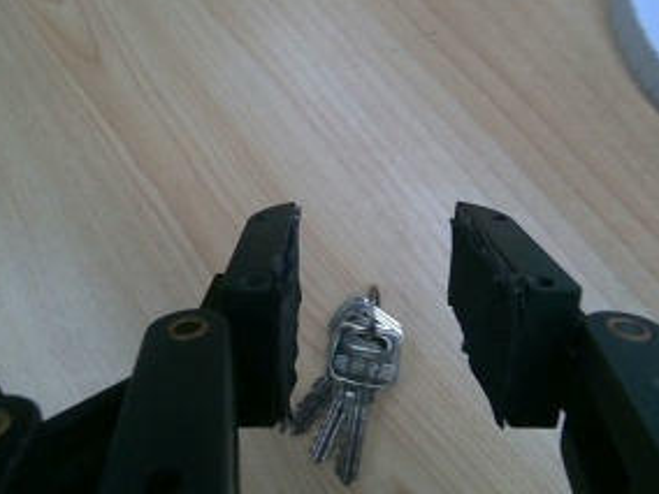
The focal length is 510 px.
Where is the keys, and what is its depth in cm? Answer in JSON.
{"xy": [353, 369], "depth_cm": 17.3}
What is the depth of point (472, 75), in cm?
21.0
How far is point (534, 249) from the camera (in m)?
0.09
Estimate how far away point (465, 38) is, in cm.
21.4
